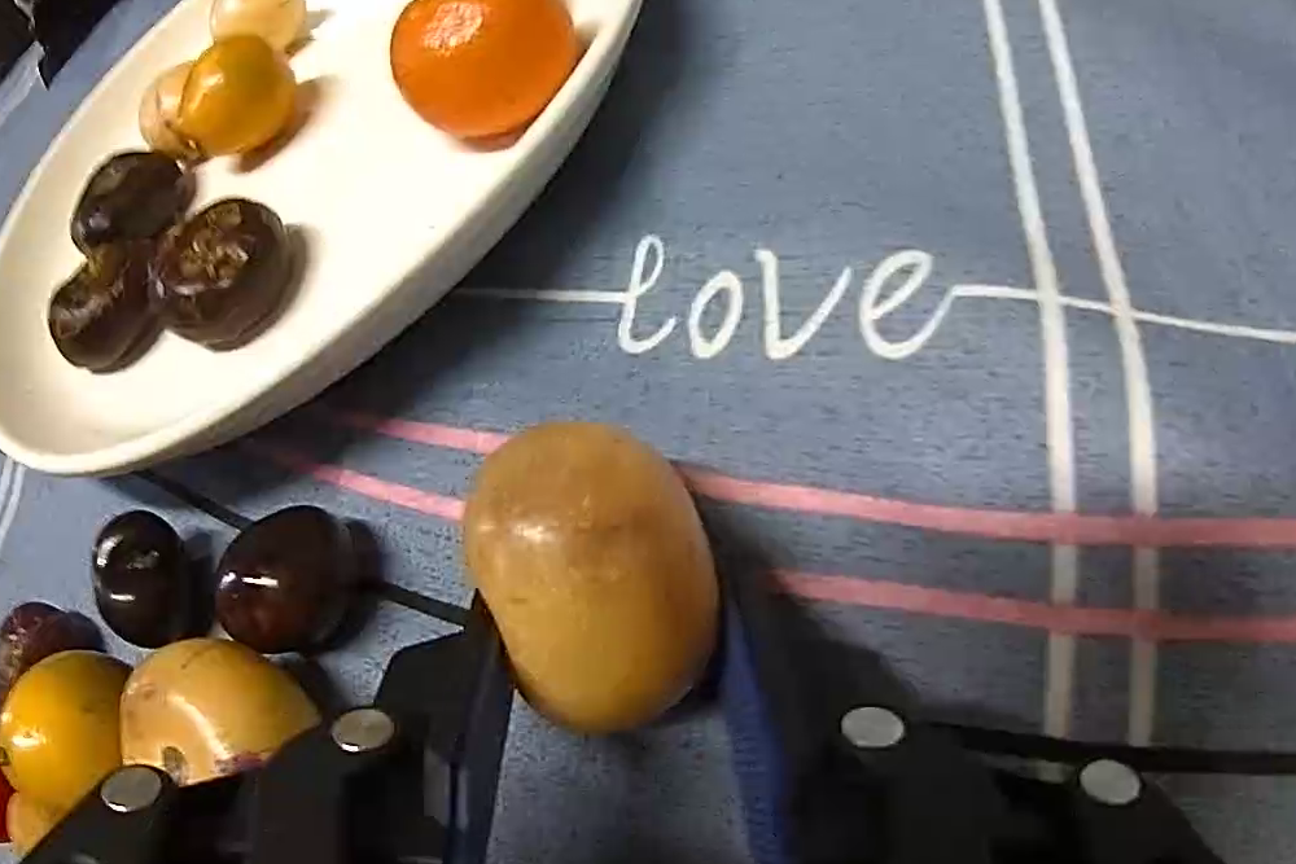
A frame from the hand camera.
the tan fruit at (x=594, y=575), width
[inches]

1.2 inches

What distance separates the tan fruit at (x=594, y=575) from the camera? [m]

0.097 metres

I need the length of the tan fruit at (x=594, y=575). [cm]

4.4 centimetres

